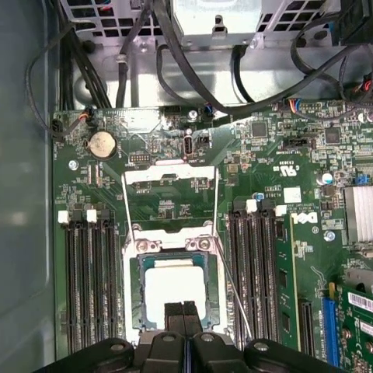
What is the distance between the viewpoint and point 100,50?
0.860 feet

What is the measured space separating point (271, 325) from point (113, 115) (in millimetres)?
200

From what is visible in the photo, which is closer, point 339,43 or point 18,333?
point 18,333

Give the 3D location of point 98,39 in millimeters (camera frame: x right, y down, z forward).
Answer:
(-74, -123, 253)

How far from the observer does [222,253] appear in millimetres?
222

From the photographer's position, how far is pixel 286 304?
0.216 m

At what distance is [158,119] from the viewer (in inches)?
9.55

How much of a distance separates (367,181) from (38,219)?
248 millimetres

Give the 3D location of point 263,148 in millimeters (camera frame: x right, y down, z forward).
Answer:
(60, -30, 247)

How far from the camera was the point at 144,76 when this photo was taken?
260 mm

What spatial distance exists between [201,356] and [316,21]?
0.253 metres

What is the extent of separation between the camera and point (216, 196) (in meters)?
0.237

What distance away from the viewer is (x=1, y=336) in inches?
5.99

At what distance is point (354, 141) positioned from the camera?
0.253 meters

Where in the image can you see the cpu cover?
(169, 171)

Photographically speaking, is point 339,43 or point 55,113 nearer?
point 339,43

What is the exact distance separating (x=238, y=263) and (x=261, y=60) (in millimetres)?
170
